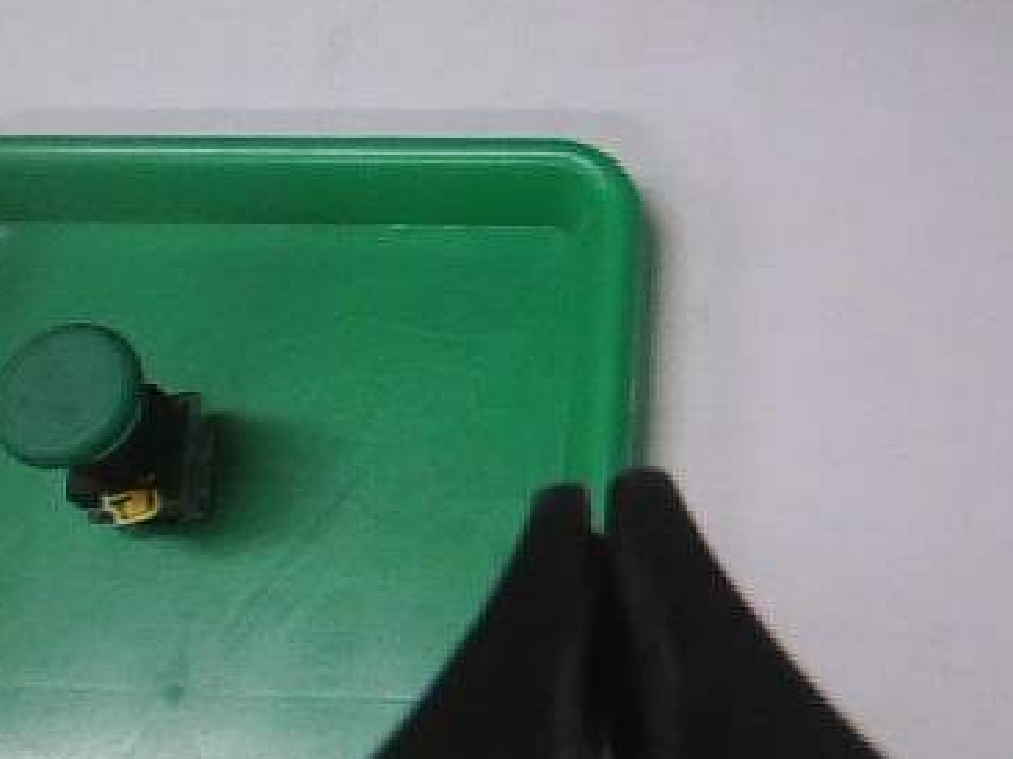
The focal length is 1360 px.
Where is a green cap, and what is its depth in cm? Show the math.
Location: (67, 398)
Edges: (67, 327), (67, 467)
Size in the image = 467 - 327 = 140 px
Real size ≈ 3.6 cm
Depth = focal length * real size / size in the image = 1360 * 3.6 / 140 = 35.0 cm
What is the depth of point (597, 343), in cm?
40.1
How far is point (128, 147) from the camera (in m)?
0.440
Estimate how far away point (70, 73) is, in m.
0.492
